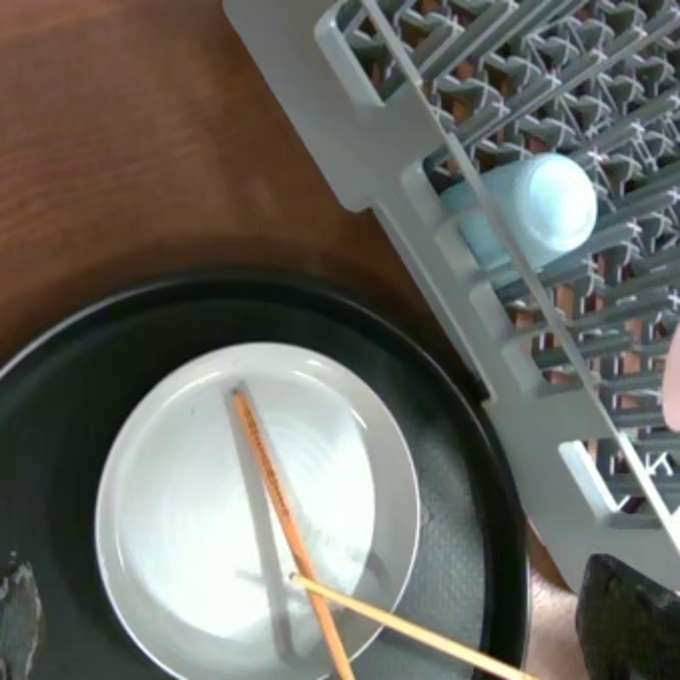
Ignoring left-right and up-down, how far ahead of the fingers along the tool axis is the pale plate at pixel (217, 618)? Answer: 18.3 cm.
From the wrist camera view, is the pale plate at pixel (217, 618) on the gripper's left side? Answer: Yep.
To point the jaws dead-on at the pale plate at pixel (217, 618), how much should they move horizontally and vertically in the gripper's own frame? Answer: Left 5.2 cm / down 20.6 cm.
